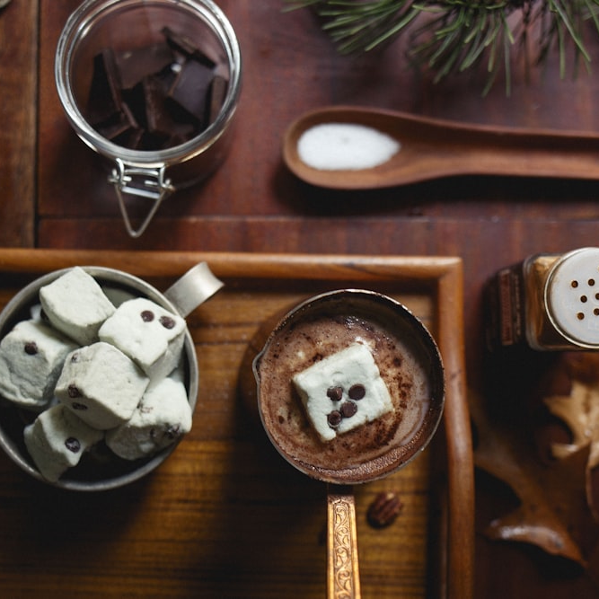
Query: How far are the bowl of marshmallows at 92,376 and the spice shaker at 564,301 from each other?
Result: 20.2 centimeters
Query: Not the pixel distance, the real one: how far is the perforated shaker lid at 594,297 from the metal bowl at 17,418?
Result: 25.8 centimeters
Query: i need the depth for the hot chocolate
Result: 39.1 centimeters
Query: What's the range from the camera to the spice shaker?
Result: 39.5 centimeters
Query: which is nearer, the metal bowl at 17,418 or the spot at pixel 585,201
Result: the metal bowl at 17,418
